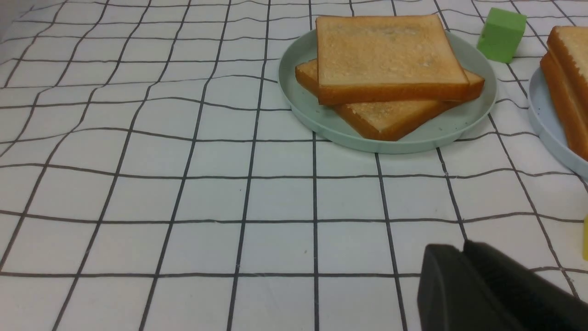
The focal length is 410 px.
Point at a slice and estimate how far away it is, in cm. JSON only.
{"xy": [387, 59], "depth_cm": 34.3}
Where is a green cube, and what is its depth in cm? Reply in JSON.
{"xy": [503, 30], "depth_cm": 38.3}
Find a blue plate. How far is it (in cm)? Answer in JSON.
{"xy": [545, 124], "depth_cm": 33.8}
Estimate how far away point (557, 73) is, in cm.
33.6
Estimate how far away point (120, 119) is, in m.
0.339
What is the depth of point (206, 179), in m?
0.302
